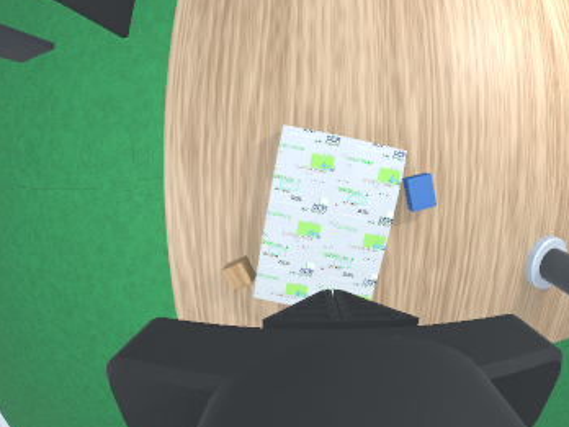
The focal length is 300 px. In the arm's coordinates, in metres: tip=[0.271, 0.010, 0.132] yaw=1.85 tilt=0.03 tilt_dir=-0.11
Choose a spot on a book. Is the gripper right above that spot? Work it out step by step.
Book: pixel (327, 215)
Where the gripper would land: (322, 216)
Error right in the picture ≈ 0.007 m
Error up in the picture ≈ 0.001 m
Picture right, in the arm's axes = (cos(yaw), sin(yaw)) = (cos(1.85), sin(1.85)) = (-0.276, 0.961)
Picture up, in the arm's axes = (-sin(yaw), cos(yaw)) = (-0.961, -0.276)
Move = error right * picture right + error up * picture up = 0.007 * (-0.276, 0.961) + 0.001 * (-0.961, -0.276) = (-0.003, 0.006) m
Goal = tip + move = (0.271, 0.010) + (-0.003, 0.006) = (0.268, 0.016) m
Distance to move = sqrt((-0.003)^2 + 0.006^2) = 0.007 m
Lined up (within 0.02 m)? 0.007 < 0.02, so yes
